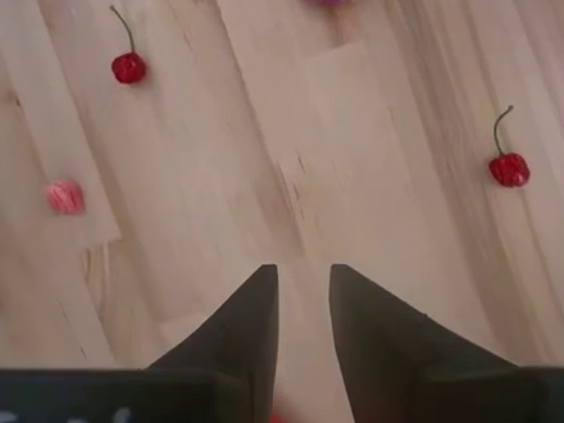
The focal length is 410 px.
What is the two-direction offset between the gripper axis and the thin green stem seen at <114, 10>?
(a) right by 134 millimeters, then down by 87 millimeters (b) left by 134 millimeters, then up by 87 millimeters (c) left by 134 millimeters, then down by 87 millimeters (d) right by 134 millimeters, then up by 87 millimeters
(b)
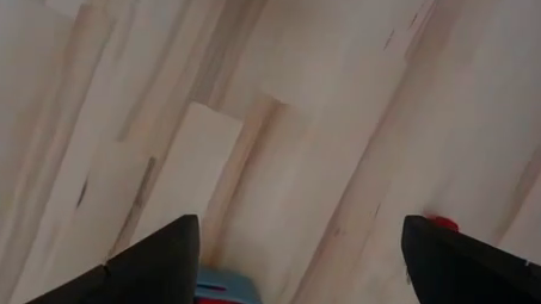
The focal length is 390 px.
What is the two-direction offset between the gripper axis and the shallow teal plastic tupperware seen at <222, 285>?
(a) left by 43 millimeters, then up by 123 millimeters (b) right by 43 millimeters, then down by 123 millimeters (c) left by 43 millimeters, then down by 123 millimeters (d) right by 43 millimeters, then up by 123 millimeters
(c)
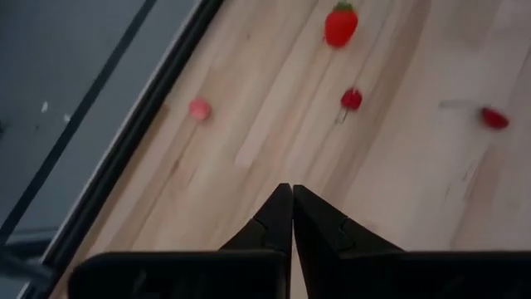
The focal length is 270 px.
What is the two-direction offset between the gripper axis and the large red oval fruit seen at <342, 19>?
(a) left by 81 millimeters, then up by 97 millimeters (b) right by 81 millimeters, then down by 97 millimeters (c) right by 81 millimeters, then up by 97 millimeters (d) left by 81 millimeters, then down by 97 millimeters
(c)
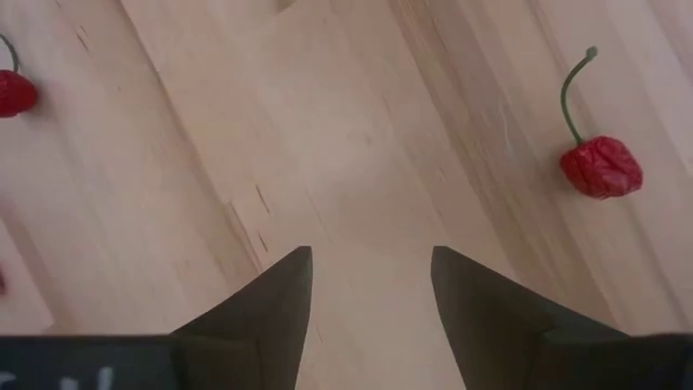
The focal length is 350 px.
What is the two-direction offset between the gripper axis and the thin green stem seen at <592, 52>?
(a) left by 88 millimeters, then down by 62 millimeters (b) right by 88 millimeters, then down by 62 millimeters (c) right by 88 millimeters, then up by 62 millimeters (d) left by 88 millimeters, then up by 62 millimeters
(c)
